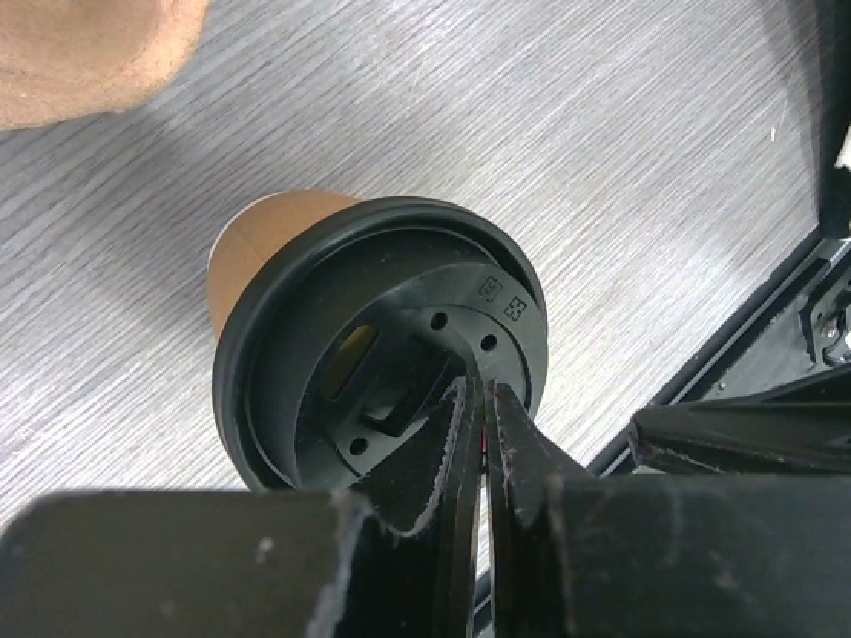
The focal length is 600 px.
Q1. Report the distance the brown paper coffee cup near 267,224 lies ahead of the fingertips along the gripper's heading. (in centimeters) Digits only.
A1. 5

